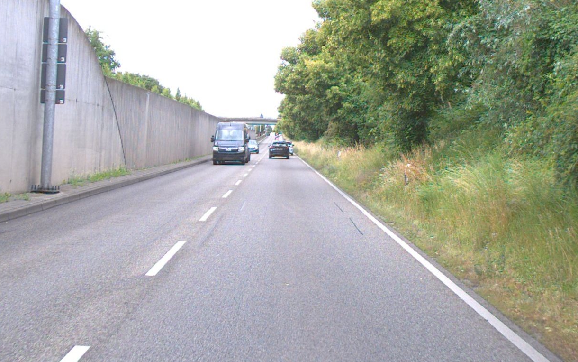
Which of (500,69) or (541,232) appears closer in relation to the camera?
(541,232)

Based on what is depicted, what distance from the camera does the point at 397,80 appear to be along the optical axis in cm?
2150

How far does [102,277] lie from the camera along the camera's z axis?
865cm

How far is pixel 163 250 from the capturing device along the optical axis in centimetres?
1076

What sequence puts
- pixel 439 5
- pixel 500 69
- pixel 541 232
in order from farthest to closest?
pixel 439 5 → pixel 500 69 → pixel 541 232

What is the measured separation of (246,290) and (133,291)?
1.15m

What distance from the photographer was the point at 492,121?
57.1ft

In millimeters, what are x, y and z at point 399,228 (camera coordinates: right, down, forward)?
(1963, 800, 13676)

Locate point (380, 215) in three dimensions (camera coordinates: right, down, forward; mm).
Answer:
(1958, 686, 16332)

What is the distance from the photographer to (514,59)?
16.0 meters

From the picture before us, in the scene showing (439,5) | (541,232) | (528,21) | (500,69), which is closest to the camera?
(541,232)

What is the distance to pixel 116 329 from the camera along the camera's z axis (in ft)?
20.9

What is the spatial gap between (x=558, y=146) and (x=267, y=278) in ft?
15.0

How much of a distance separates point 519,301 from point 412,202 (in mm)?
9137

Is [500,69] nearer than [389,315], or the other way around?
[389,315]

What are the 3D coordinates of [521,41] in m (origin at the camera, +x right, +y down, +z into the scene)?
(4.89, -2.78, 15.90)

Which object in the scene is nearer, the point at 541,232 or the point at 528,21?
the point at 541,232

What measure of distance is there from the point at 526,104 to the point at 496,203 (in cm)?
594

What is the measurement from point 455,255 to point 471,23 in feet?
30.1

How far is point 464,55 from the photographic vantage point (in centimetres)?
2098

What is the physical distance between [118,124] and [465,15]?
13.1 meters

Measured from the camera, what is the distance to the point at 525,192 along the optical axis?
11.0 m

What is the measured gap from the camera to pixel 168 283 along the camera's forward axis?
836 cm
